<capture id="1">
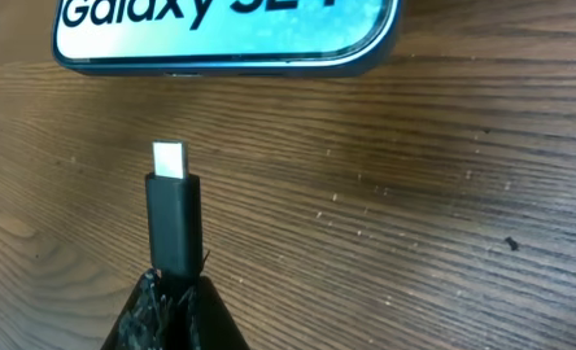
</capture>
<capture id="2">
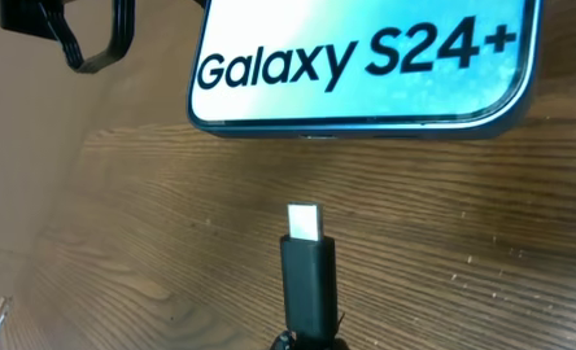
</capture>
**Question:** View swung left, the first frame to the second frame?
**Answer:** yes

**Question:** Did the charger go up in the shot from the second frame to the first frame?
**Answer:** yes

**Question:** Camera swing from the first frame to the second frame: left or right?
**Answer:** left

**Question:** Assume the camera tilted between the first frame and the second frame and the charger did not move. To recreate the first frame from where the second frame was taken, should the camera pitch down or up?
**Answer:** down

